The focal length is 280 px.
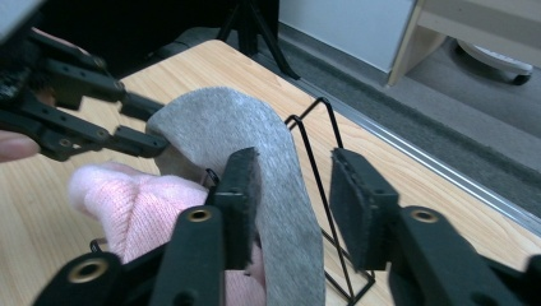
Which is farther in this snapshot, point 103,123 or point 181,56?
point 181,56

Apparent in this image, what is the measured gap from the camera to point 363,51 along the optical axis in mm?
1406

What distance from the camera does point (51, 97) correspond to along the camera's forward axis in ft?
0.638

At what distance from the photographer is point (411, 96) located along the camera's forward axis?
53.34 inches

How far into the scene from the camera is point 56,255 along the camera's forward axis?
30.0cm

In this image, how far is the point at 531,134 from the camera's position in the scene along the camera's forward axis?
117.8 centimetres

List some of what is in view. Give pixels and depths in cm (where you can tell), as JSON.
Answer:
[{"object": "rack wire", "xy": [317, 166]}, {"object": "grey cloth", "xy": [272, 162], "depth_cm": 11.5}]

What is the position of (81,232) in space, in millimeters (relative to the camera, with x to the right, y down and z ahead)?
(-217, 91, 316)

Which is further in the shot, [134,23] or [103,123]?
[134,23]

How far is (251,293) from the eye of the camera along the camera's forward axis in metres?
0.136

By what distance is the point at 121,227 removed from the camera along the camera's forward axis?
0.112m

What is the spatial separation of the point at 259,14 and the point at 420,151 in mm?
1006

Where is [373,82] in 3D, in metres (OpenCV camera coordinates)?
(0.538, -0.370, 1.429)

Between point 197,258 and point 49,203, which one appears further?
point 49,203

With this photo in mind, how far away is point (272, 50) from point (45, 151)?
4.548 ft

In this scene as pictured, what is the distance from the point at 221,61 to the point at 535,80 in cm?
169.7

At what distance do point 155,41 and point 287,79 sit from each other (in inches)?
27.74

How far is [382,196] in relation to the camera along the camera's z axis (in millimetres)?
74
